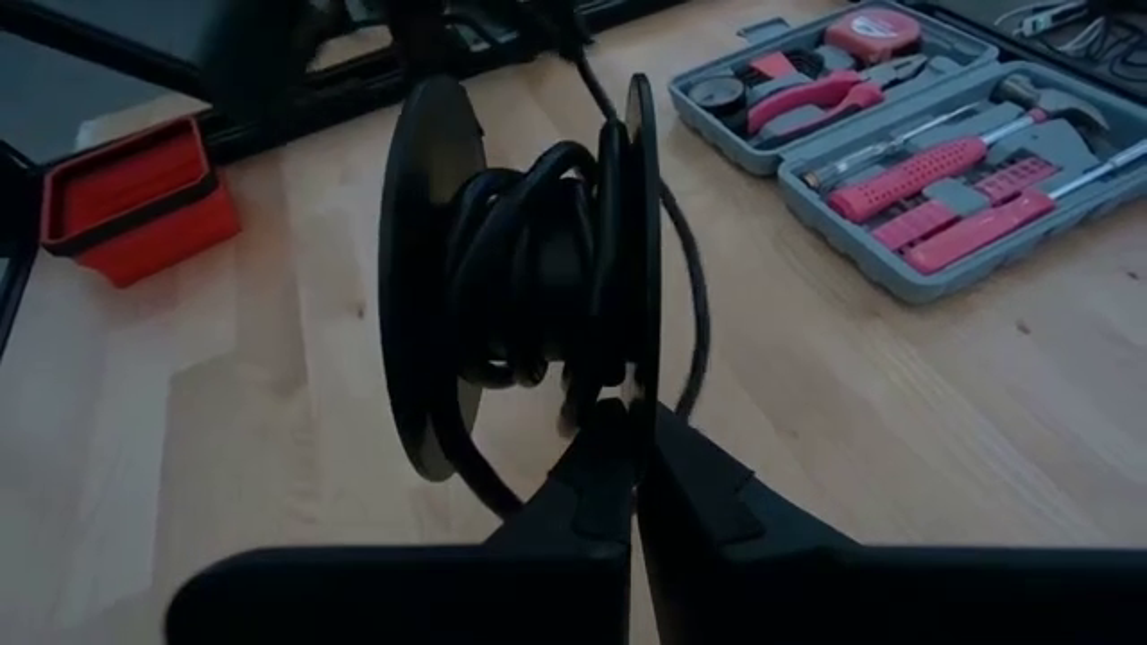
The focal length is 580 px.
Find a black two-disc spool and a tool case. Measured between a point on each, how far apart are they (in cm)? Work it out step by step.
Black two-disc spool: at (432, 339), depth ≈ 10.4 cm
Tool case: at (1042, 158), depth ≈ 33.8 cm
Offset across the image ≈ 31.5 cm
Depth offset = 33.8 − 10.4 = 23.4 cm
Straight-line distance = √(offset across the image² + depth offset²) = √(31.5² + 23.4²) = 39.2 cm
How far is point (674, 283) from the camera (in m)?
0.345
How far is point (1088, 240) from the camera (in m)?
0.318
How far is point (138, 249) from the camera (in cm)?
40.8
